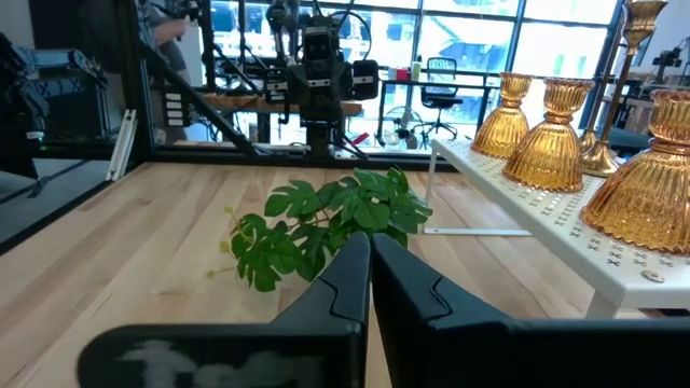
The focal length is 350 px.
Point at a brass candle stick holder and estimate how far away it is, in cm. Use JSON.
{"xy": [542, 166], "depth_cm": 30.0}
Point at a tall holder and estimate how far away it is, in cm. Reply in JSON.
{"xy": [599, 166], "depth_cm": 35.2}
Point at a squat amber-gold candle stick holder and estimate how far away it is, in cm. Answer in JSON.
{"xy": [636, 210], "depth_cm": 21.5}
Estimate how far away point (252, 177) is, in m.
0.681
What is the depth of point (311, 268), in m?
0.296
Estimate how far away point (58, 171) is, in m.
0.648
